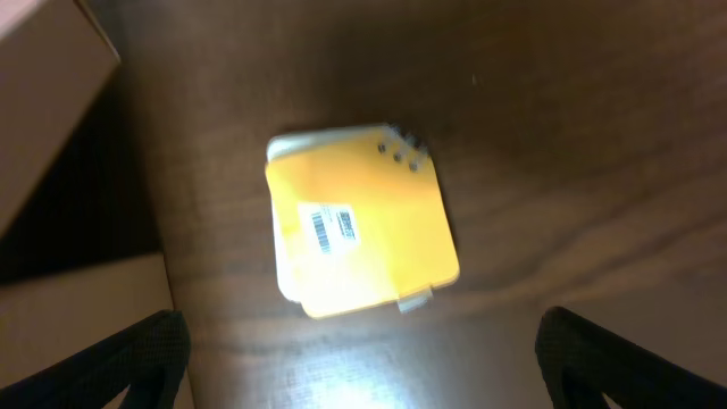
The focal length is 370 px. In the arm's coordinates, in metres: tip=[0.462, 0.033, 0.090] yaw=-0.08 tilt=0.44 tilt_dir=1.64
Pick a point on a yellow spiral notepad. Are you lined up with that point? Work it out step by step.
Yellow spiral notepad: pixel (365, 245)
Where the gripper would land: (372, 276)
Error right in the image ≈ -0.003 m
Error up in the image ≈ 0.015 m
Image right, in the arm's axes = (cos(yaw), sin(yaw)) = (cos(-0.08), sin(-0.08)) = (0.997, -0.080)
Image up, in the arm's axes = (-sin(yaw), cos(yaw)) = (0.080, 0.997)
Move = error right · image right + error up · image up = -0.003 · (0.997, -0.080) + 0.015 · (0.080, 0.997) = (-0.002, 0.015) m
New position = tip + move = (0.462, 0.033) + (-0.002, 0.015) = (0.460, 0.048) m
Length of the move = √((-0.002)² + 0.015²) = 0.015 m
Lined up (within 0.02 m)? 0.015 < 0.02, so yes
